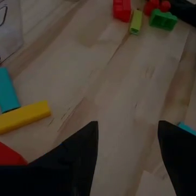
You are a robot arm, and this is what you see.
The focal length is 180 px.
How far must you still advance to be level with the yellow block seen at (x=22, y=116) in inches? About 4.9 inches
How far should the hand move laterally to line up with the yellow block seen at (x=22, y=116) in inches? Left: 5.5 inches
